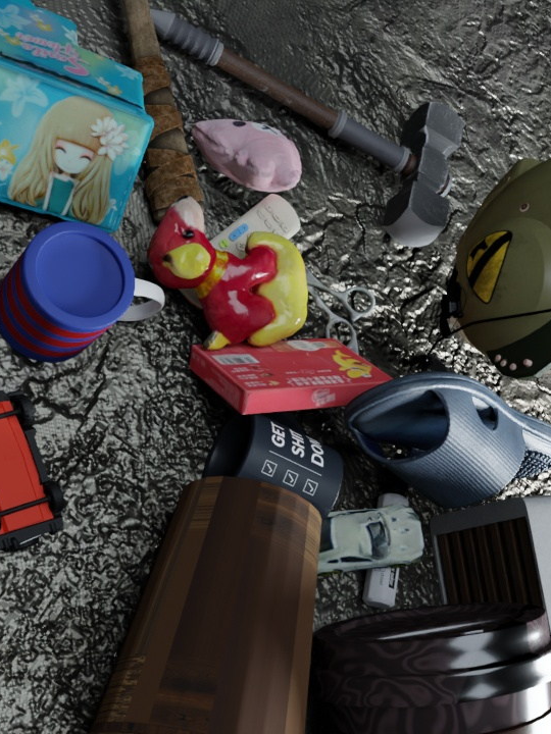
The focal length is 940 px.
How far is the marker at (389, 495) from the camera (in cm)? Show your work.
Edge pixels: (395, 475), (377, 609)
True size across the line of sight ~ 10.9 cm
Apparent size = sqrt((395 - 377)**2 + (609 - 475)**2) = 135 px
Depth = focal length * true size / apparent size = 940 * 10.9 / 135 = 75.9 cm
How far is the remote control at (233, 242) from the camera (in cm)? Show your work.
Edge pixels: (181, 292), (292, 206)
True size across the line of sight ~ 11.3 cm
Apparent size = sqrt((292 - 181)**2 + (292 - 206)**2) = 140 px
Depth = focal length * true size / apparent size = 940 * 11.3 / 140 = 75.9 cm
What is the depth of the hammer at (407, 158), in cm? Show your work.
Edge pixels: (156, 10), (428, 245)
True size across the line of sight ~ 31.8 cm
Apparent size = sqrt((428 - 156)**2 + (245 - 10)**2) = 359 px
Depth = focal length * true size / apparent size = 940 * 31.8 / 359 = 83.3 cm
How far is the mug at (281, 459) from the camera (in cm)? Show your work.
Edge pixels: (215, 440), (342, 483)
True size across the line of sight ~ 10.0 cm
Apparent size = sqrt((342 - 215)**2 + (483 - 440)**2) = 134 px
Depth = focal length * true size / apparent size = 940 * 10.0 / 134 = 70.1 cm
